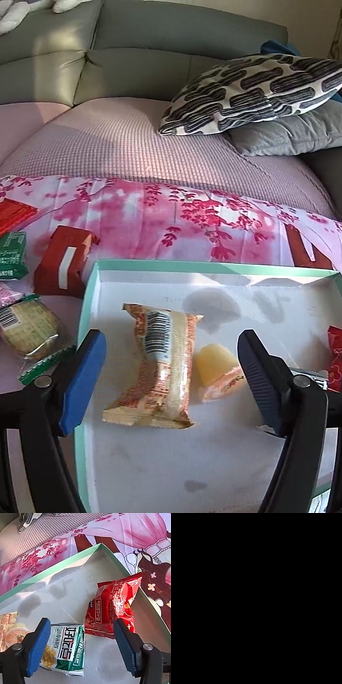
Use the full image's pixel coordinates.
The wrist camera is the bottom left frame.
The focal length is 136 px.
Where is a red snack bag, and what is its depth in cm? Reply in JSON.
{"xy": [111, 605], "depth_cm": 13.9}
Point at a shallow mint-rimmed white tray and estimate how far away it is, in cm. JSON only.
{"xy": [113, 558], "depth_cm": 21.2}
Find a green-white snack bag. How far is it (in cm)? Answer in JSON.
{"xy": [66, 647], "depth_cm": 14.5}
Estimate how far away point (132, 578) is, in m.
0.154
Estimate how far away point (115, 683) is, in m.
0.125
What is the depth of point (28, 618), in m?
0.229
